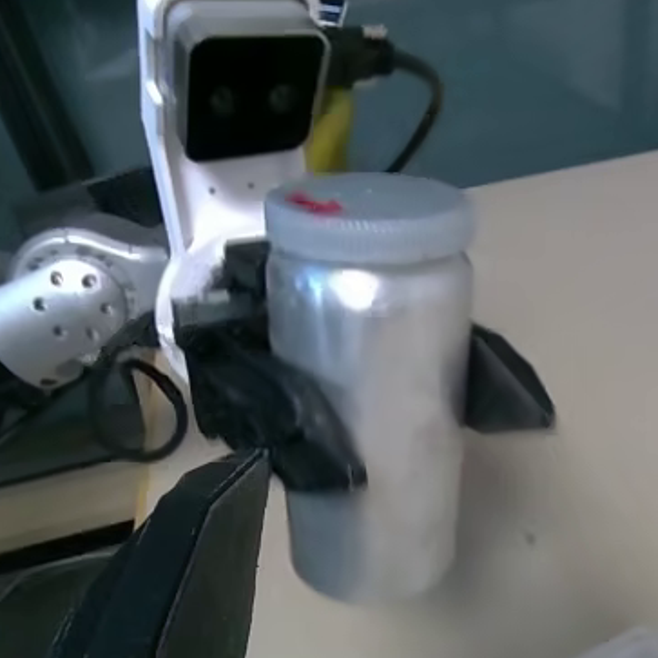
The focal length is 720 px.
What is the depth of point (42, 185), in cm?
85.7
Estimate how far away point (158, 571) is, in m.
0.087
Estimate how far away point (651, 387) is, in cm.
42.2
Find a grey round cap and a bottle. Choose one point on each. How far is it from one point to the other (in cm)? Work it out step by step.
Grey round cap: pixel (339, 216), depth ≈ 17.1 cm
Bottle: pixel (370, 278), depth ≈ 17.3 cm
Gap in the image plane ≈ 1.6 cm
Depth gap = 17.3 - 17.1 = 0.2 cm
Straight-line distance = sqrt(gap in the image plane^2 + depth gap^2) = sqrt(1.6^2 + 0.2^2) = 1.6 cm
